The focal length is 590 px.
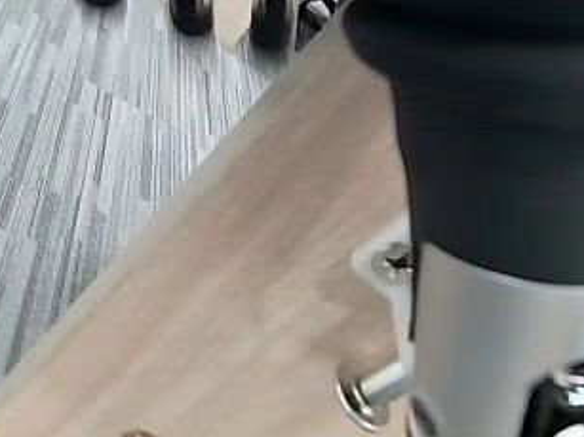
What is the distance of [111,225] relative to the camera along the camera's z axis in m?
1.223

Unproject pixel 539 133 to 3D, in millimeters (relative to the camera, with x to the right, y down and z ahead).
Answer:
(26, -9, 65)

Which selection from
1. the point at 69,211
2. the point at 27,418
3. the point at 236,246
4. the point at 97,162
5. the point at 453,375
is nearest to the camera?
the point at 453,375

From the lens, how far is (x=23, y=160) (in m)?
1.158

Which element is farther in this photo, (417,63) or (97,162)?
(97,162)

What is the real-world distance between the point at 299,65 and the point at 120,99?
154.3 centimetres

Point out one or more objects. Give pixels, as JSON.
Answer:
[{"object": "metal lock fitting", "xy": [381, 382]}]

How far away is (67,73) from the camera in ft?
4.740

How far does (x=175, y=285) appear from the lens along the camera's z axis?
11.7 cm

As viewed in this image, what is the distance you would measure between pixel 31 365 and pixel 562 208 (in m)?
0.112

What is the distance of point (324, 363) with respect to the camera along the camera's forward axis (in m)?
0.129

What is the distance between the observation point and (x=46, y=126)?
4.159 ft

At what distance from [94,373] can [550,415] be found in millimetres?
88

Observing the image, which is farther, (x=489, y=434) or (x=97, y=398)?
(x=97, y=398)

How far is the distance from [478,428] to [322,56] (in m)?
0.062

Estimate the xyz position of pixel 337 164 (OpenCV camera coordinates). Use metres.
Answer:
(0.008, -0.009, 0.103)

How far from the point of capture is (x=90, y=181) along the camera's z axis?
4.147 ft

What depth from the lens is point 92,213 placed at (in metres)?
1.201
